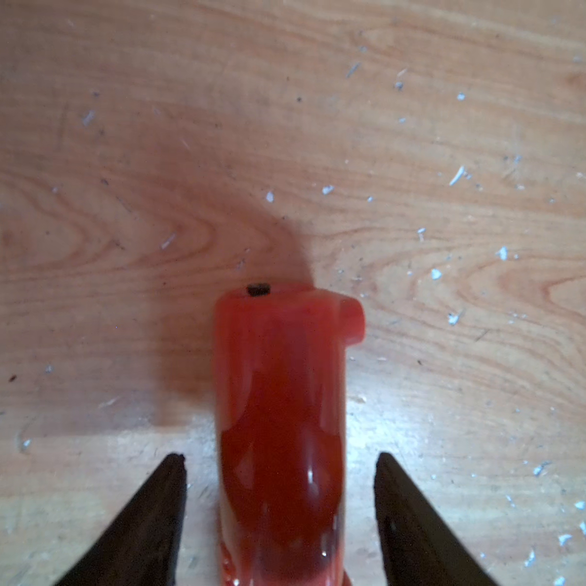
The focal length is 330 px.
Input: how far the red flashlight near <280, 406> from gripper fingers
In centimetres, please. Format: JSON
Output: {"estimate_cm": 3.1}
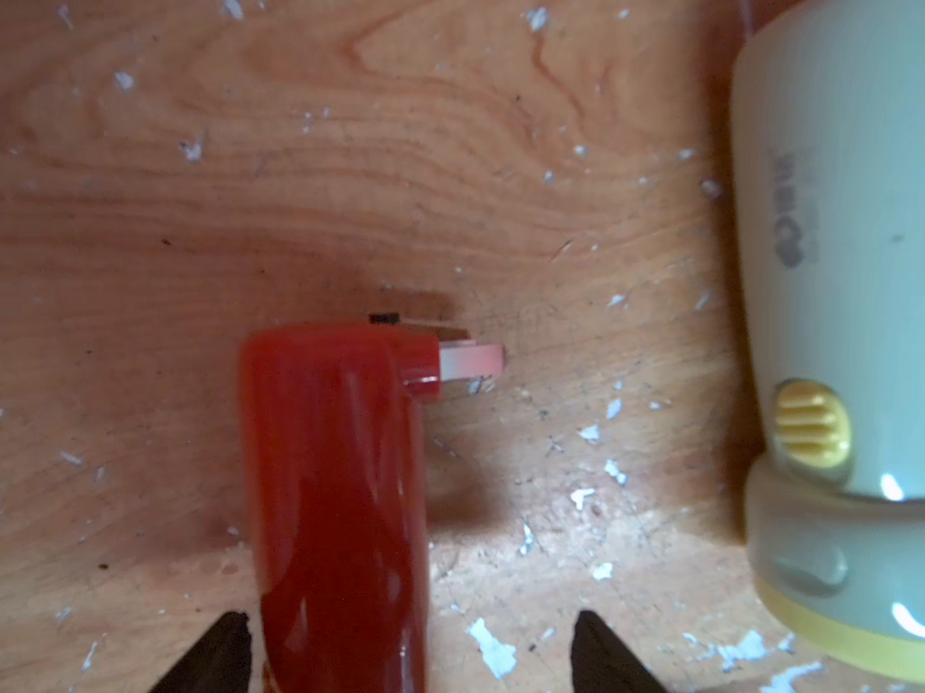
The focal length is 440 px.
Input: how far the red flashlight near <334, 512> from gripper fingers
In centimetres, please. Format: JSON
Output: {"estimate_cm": 3.7}
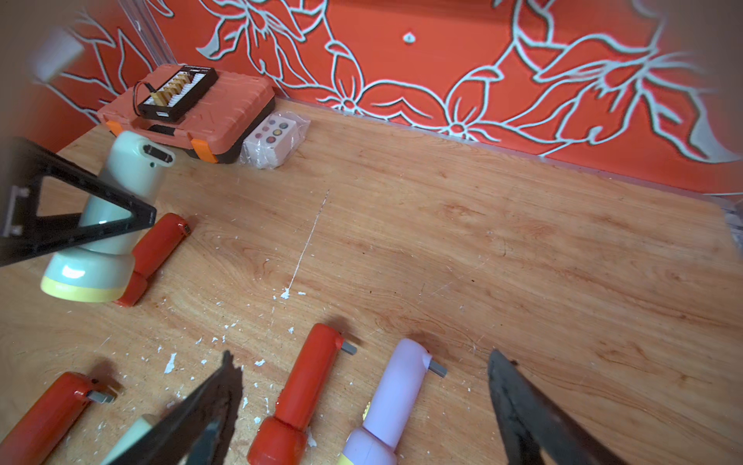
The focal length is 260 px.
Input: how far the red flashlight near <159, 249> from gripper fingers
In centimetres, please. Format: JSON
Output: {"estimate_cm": 37.9}
